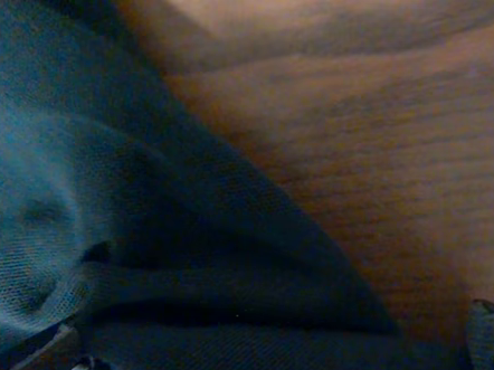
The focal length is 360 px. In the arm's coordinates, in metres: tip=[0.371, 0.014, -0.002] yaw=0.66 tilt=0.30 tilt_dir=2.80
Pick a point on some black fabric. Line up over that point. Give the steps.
Black fabric: pixel (112, 223)
Where the gripper would land: (285, 332)
Error right in the picture ≈ -0.049 m
Error up in the picture ≈ 0.027 m
Picture right, in the arm's axes = (cos(yaw), sin(yaw)) = (cos(0.66), sin(0.66)) = (0.790, 0.613)
Picture up, in the arm's axes = (-sin(yaw), cos(yaw)) = (-0.613, 0.790)
Move = error right × picture right + error up × picture up = -0.049 × (0.790, 0.613) + 0.027 × (-0.613, 0.790) = (-0.055, -0.009) m
Target = tip + move = (0.371, 0.014) + (-0.055, -0.009) = (0.316, 0.005) m
Distance to move = √((-0.055)² + (-0.009)²) = 0.056 m
Lined up before moving (within 0.02 m)? 0.056 ≥ 0.02, so no
